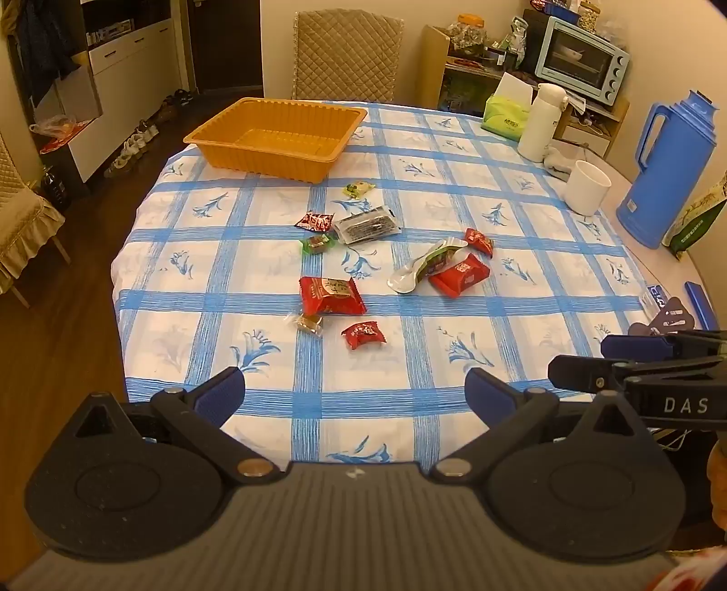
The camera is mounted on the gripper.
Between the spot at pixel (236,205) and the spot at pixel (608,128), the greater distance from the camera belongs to the spot at pixel (608,128).
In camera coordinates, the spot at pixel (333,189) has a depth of 509 mm.
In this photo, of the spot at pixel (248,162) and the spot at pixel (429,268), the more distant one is the spot at pixel (248,162).
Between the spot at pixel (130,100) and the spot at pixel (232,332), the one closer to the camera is the spot at pixel (232,332).
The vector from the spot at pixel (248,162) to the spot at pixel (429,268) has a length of 336 mm.
